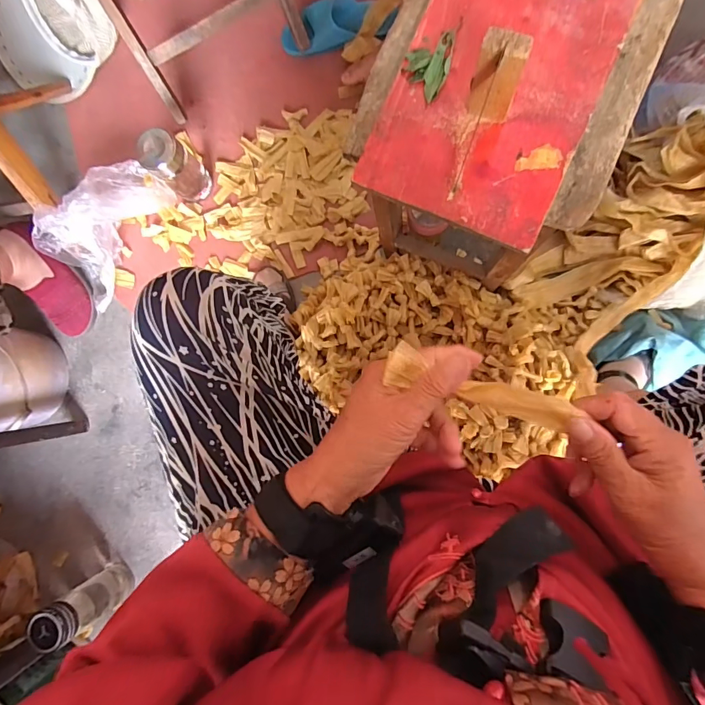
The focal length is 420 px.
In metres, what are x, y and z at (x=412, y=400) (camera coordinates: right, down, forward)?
(0.039, 0.031, 0.269)

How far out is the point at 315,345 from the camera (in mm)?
721

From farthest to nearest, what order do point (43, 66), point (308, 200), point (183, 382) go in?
point (43, 66) → point (308, 200) → point (183, 382)

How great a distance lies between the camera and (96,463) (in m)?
0.85

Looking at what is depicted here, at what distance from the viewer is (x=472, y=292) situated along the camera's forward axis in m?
0.70

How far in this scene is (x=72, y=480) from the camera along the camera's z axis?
2.807 ft

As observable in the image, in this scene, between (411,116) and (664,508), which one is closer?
(664,508)

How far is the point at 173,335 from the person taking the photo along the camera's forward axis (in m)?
0.34

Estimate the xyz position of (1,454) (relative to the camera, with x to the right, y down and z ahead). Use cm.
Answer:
(-71.5, 20.8, 85.6)

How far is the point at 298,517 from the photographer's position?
0.26m

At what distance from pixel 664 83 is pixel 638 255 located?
259 millimetres

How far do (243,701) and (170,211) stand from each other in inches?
33.57

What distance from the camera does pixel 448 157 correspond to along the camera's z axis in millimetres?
365

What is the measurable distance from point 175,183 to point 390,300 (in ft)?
1.58

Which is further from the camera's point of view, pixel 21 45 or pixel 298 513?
pixel 21 45

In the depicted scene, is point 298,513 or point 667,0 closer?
point 298,513

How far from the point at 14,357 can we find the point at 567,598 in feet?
2.88

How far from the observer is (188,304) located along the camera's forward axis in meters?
0.35

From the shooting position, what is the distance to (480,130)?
0.36m

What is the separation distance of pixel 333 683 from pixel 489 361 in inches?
20.82

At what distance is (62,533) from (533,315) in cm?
100.6

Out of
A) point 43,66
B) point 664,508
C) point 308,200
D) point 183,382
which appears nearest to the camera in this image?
point 664,508

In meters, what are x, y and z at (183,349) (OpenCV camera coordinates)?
(-0.139, -0.003, 0.345)
